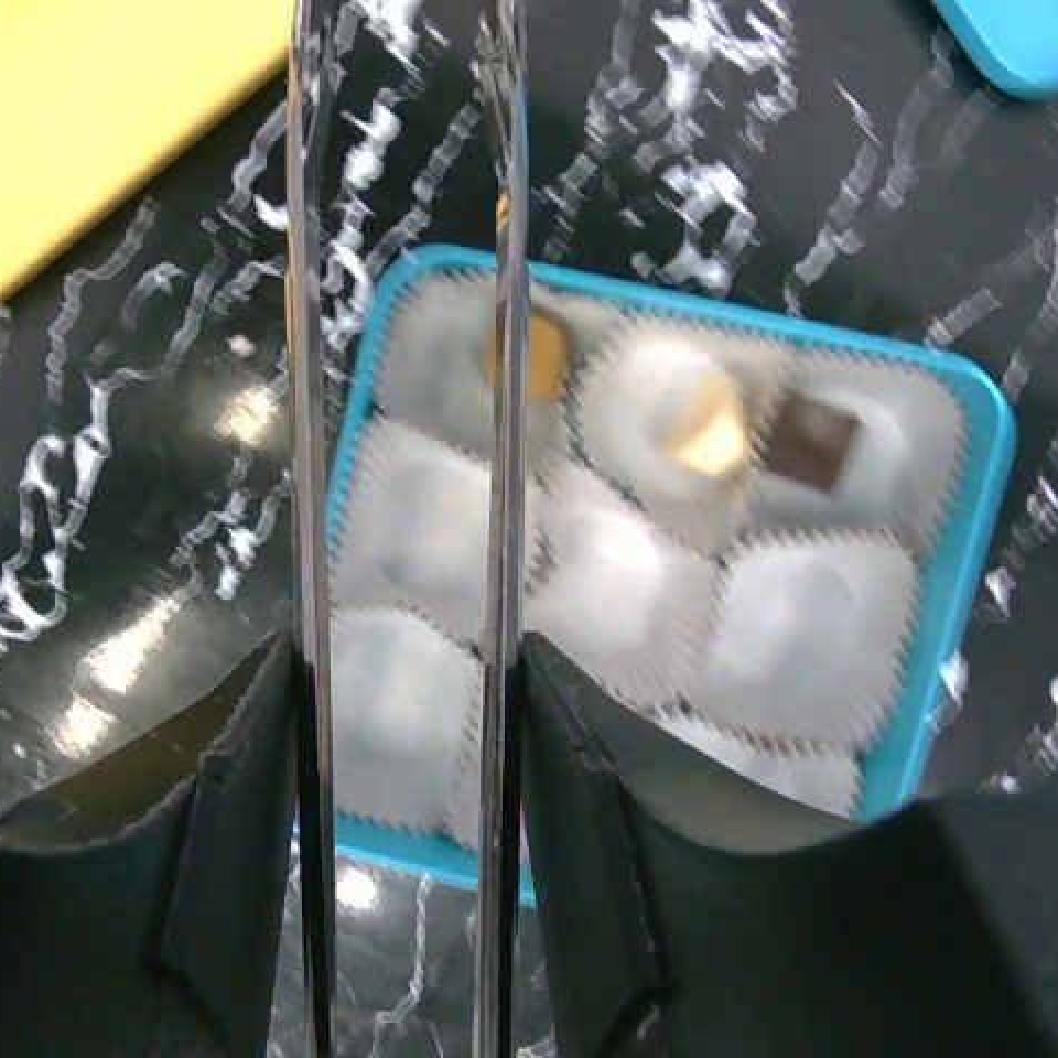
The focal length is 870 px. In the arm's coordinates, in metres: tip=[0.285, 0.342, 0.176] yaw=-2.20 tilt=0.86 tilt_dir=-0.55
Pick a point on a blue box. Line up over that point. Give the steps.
Blue box: pixel (970, 552)
Going straight down, the gripper lands at: (454, 588)
Error right in the image ~ 0.152 m
Error up in the image ~ 0.012 m
Image right, in the arm's axes = (cos(yaw), sin(yaw)) = (cos(-2.20), sin(-2.20)) = (-0.589, -0.808)
Image up, in the arm's axes = (-sin(yaw), cos(yaw)) = (0.808, -0.589)
Move = error right * image right + error up * image up = 0.152 * (-0.589, -0.808) + 0.012 * (0.808, -0.589) = (-0.080, -0.130) m
Target = tip + move = (0.285, 0.342) + (-0.080, -0.130) = (0.205, 0.212) m
Distance to move = sqrt((-0.080)**2 + (-0.130)**2) = 0.153 m
Already lined up (within 0.02 m)? 0.153 >= 0.02, so no
